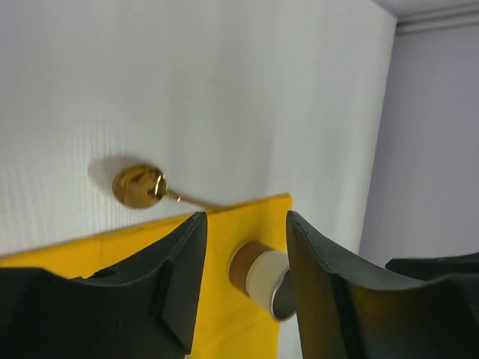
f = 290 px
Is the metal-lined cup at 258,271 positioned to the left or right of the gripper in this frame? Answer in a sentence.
The side of the gripper that the metal-lined cup at 258,271 is on is the right.
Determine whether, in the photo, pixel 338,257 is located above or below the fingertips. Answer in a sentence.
In the photo, pixel 338,257 is below the fingertips.
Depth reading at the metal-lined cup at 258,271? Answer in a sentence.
The depth of the metal-lined cup at 258,271 is 34.2 centimetres.
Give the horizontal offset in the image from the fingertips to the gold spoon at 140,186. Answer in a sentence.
Measured sideways from the fingers, the position of the gold spoon at 140,186 is 8.9 centimetres to the left.
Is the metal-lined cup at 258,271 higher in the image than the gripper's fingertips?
No.
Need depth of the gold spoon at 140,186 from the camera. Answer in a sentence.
The depth of the gold spoon at 140,186 is 24.6 centimetres.
